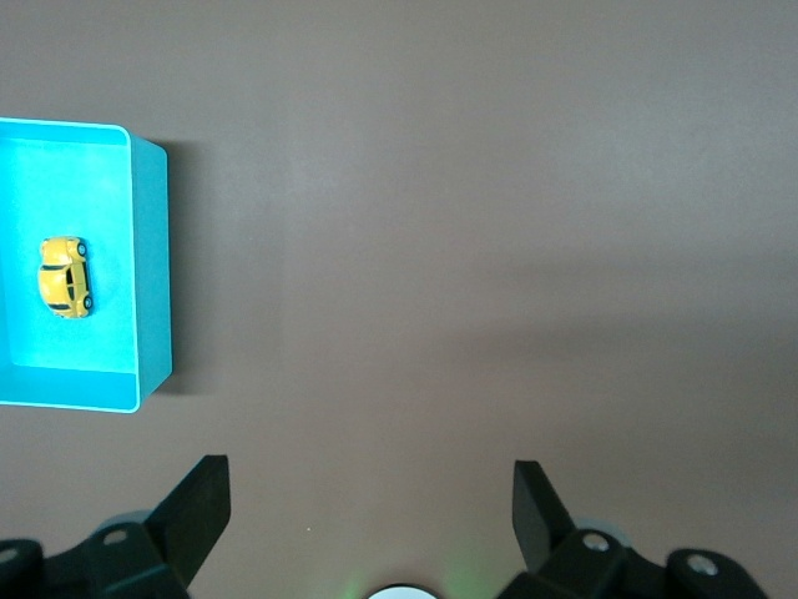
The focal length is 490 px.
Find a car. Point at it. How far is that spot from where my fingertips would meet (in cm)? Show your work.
Where the fingertips would meet: pixel (372, 487), depth ≈ 16.4 cm
Car: pixel (65, 290), depth ≈ 60.1 cm
Forward = object depth − fingertip depth = 60.1 − 16.4 = 43.7 cm
Right of the fingertips ≈ -41.3 cm
Down from the fingertips ≈ -8.1 cm
Straight-line distance = √(forward² + right² + down²) = √(43.7² + (-41.3)² + (-8.1)²) = 60.7 cm
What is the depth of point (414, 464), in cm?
67.9
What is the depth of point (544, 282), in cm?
63.0
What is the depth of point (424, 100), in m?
0.590
